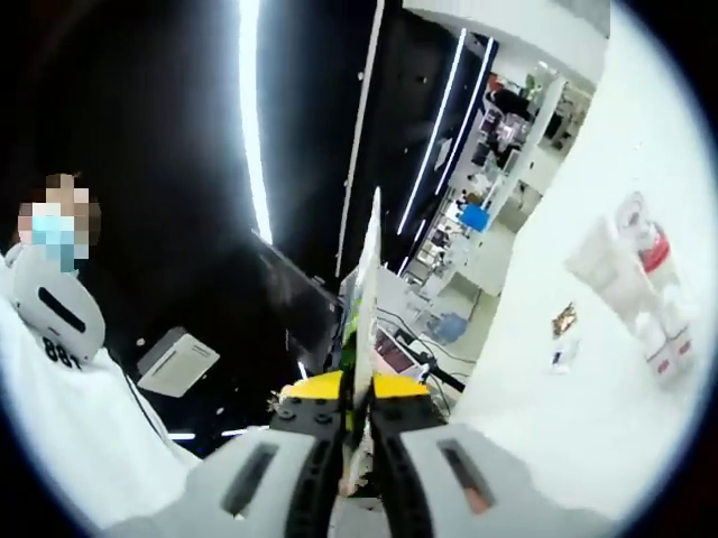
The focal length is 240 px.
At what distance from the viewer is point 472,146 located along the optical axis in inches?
181.75

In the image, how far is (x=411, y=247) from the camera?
588.9 centimetres

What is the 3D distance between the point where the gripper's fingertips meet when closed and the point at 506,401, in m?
0.407

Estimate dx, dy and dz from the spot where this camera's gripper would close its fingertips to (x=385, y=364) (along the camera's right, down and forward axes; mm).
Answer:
(89, 289, 651)

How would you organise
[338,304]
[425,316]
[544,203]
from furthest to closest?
[425,316] > [544,203] > [338,304]

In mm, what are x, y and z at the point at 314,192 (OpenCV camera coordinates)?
(-531, -946, 2817)

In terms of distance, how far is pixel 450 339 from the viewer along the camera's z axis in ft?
11.234

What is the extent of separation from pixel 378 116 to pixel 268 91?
1765 millimetres

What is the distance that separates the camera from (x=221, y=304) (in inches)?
99.18

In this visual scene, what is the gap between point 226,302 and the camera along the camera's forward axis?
2567 mm

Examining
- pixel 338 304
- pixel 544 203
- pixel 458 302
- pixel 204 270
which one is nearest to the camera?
pixel 338 304

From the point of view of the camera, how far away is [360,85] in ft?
6.964

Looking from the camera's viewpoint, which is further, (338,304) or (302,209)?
(302,209)

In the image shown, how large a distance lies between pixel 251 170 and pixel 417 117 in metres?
3.181

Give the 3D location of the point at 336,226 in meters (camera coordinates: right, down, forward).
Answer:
(-0.334, -0.644, 3.690)

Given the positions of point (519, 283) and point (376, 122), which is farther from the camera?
point (376, 122)

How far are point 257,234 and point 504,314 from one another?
81.0cm

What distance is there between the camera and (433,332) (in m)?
3.616

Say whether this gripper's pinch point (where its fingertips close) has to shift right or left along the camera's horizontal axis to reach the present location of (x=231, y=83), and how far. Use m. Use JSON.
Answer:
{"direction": "left", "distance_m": 0.959}

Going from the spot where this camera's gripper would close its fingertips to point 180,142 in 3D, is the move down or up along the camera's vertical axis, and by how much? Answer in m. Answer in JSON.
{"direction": "up", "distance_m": 0.975}

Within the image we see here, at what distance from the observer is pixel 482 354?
0.608 m

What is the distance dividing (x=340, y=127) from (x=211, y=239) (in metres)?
1.884

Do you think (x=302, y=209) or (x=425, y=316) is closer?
(x=302, y=209)

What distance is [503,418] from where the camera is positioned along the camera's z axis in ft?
0.999

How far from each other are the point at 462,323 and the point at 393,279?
1700 millimetres

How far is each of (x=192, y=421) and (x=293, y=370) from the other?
2.569m

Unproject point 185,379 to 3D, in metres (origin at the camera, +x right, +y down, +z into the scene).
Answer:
(-2.177, 1.424, 2.146)
